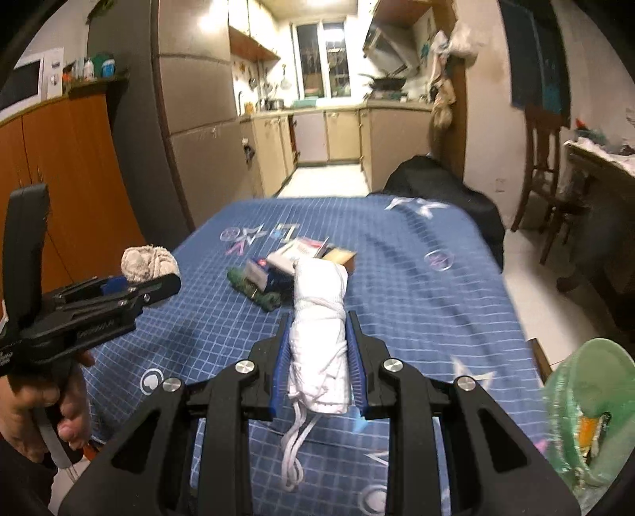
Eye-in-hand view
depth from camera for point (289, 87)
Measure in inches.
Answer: 112.8
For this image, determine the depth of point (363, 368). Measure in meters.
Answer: 0.079
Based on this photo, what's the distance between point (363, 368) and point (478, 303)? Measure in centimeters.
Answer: 25.4
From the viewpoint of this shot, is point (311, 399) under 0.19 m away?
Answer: yes
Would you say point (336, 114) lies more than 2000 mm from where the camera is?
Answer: yes
